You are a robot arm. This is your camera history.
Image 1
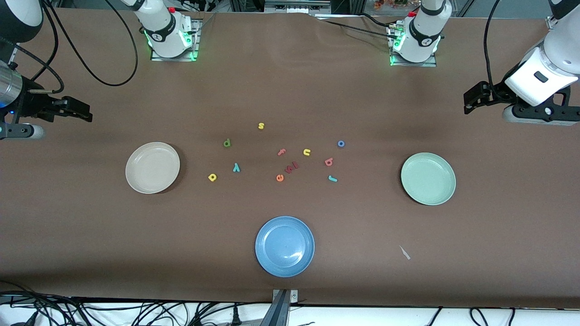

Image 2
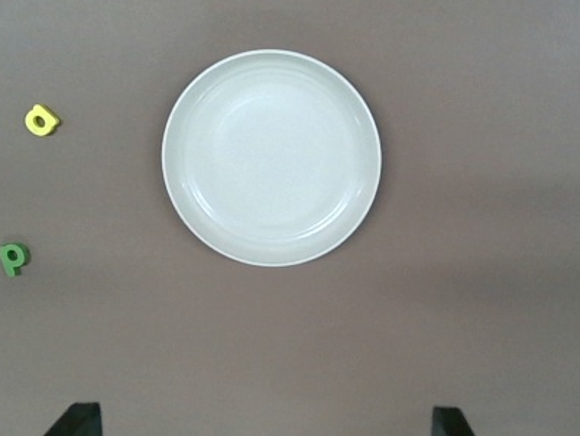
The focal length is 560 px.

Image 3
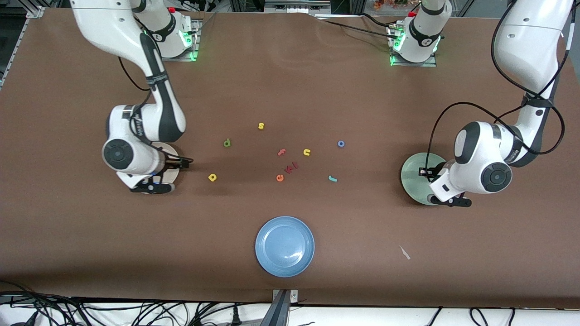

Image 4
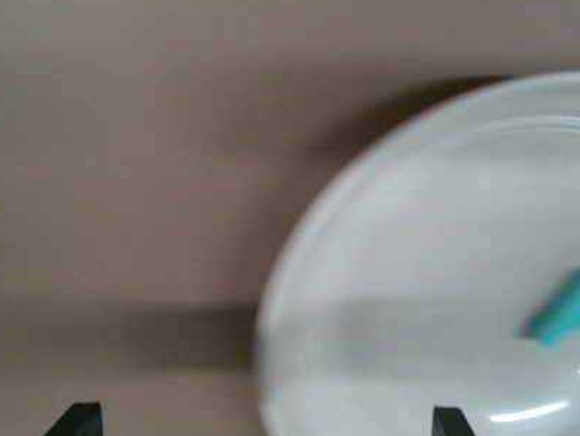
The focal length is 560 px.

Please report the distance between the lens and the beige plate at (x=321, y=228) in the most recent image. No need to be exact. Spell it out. Seven inches
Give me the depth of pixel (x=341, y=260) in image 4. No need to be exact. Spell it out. Eight inches
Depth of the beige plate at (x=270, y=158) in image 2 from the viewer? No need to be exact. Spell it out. Twenty-one inches
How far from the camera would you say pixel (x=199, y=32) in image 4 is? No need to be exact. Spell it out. Seven inches
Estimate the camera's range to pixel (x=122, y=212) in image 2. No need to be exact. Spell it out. Twenty-two inches
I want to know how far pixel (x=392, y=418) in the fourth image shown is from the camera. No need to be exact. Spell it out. Nine inches
